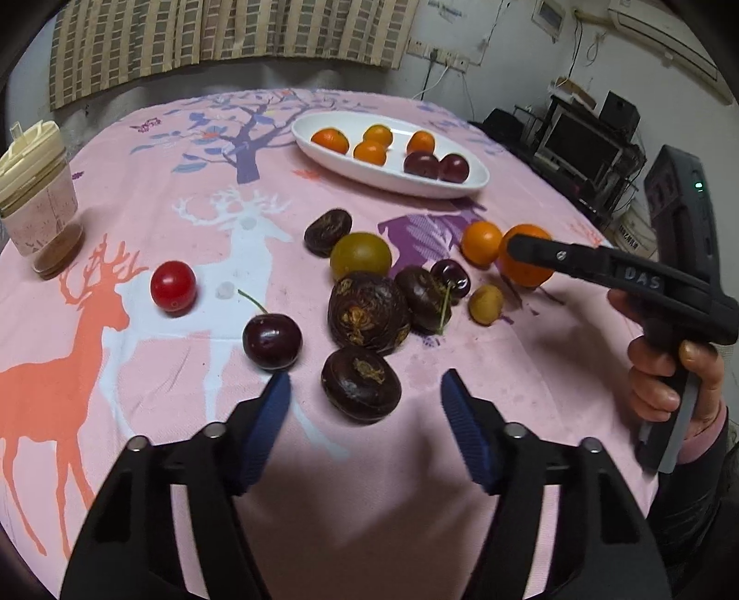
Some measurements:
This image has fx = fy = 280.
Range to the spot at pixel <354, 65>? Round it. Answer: 0.86 metres.
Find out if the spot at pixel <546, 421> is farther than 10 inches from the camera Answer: no
